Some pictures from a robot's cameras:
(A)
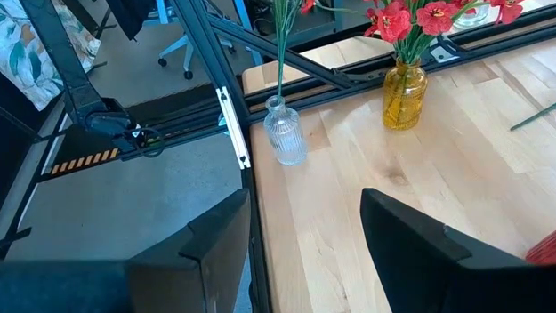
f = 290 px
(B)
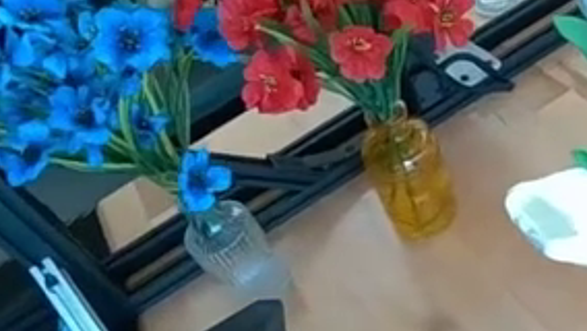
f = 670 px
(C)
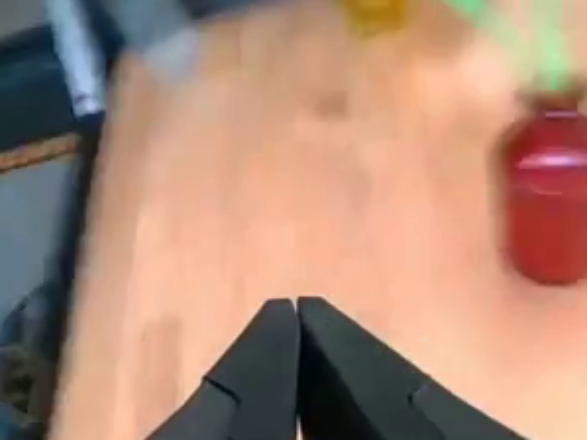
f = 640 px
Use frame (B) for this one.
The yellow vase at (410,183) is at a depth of 54.4 cm.
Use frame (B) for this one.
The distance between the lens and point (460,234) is 57.7 cm.
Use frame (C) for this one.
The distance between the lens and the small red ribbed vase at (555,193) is 32.8 cm.
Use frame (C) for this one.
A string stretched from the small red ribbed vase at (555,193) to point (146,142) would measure 38.2 cm.
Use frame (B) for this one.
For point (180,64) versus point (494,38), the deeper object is point (494,38).
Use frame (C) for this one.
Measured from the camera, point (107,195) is 56.3 cm away.
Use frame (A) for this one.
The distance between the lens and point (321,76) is 53.9 cm.
